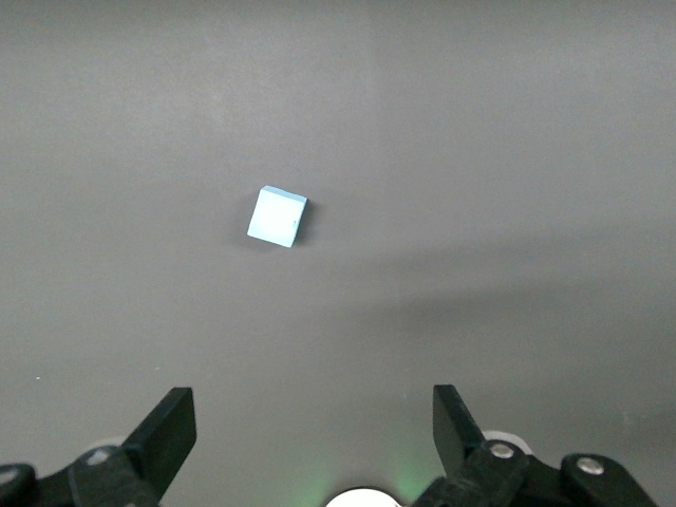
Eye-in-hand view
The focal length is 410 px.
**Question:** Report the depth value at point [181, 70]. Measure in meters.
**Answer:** 0.536 m.

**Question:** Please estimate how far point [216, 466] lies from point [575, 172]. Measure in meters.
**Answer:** 0.717 m.

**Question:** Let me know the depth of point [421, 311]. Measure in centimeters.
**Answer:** 61.5 cm.

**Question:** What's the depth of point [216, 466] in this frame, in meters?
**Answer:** 0.672 m.

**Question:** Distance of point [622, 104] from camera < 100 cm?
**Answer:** Yes.

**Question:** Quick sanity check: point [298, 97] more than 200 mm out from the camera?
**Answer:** Yes.

